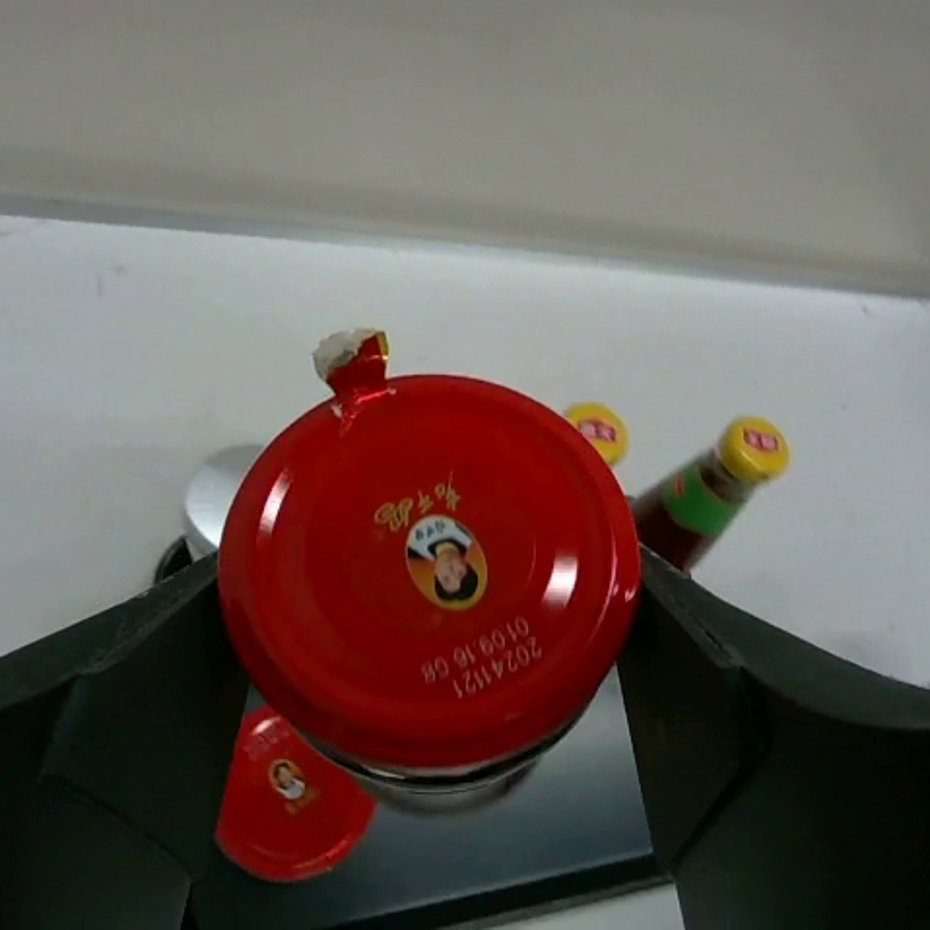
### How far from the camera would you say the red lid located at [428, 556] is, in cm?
11.9 cm.

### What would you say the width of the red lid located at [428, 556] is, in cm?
6.4 cm.

